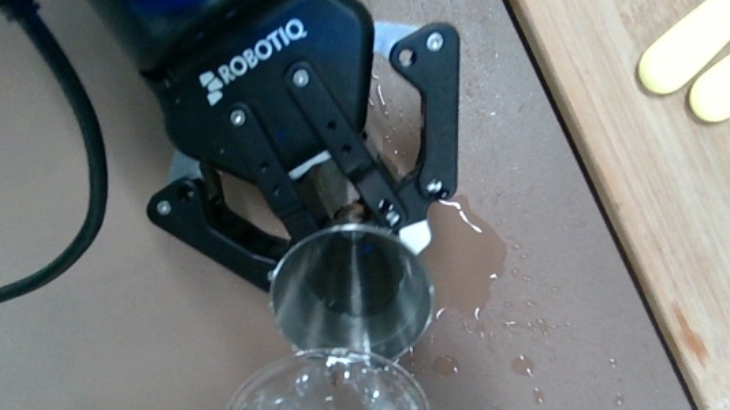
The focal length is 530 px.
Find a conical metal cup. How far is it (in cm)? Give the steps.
Location: (352, 305)
Edge pixels: (273, 281), (433, 297)
Size in pixels = √((433 − 273)² + (297 − 281)²) = 161 px
Real size ≈ 5.4 cm
Depth = focal length × real size ÷ size in pixels = 530 × 5.4 ÷ 161 = 17.8 cm
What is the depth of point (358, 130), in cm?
15.6
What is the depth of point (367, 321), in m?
0.183
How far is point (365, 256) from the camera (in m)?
0.171
